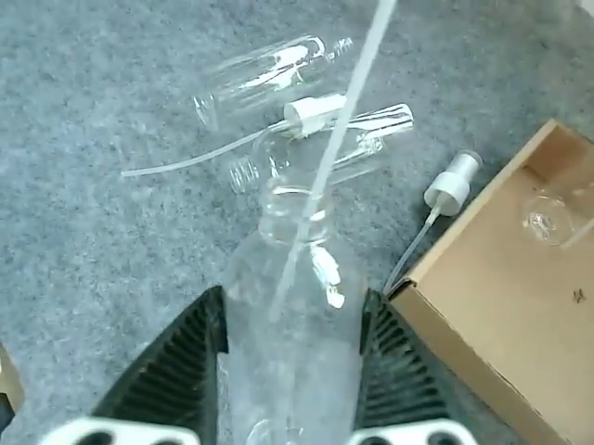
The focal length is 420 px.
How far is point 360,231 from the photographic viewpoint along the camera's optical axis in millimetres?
250

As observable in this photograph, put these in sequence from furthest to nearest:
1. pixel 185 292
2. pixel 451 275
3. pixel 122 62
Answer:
pixel 122 62 → pixel 451 275 → pixel 185 292

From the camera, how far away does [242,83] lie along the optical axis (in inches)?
11.25

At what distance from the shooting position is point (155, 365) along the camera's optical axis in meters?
0.089

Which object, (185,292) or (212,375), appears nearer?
(212,375)

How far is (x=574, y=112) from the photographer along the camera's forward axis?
1.044ft

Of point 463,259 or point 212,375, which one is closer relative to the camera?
point 212,375

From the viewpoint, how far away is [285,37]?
0.310 m

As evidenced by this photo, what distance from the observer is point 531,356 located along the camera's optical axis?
23.1 centimetres

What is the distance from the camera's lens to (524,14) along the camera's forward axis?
0.361 meters

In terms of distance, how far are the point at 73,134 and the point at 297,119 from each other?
0.440 ft

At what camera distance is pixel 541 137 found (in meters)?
0.248

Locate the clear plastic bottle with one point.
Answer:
(315, 352)

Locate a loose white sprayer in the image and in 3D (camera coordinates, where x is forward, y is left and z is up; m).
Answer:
[452,183], at (0.249, -0.086, 0.024)

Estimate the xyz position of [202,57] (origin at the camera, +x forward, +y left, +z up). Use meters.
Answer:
(0.291, 0.073, 0.114)

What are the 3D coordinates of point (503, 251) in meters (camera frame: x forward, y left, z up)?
(0.256, -0.119, -0.018)

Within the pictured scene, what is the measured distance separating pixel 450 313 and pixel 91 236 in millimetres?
201

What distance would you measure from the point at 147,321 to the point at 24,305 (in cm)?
5.9

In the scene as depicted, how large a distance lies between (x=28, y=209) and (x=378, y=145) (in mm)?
210
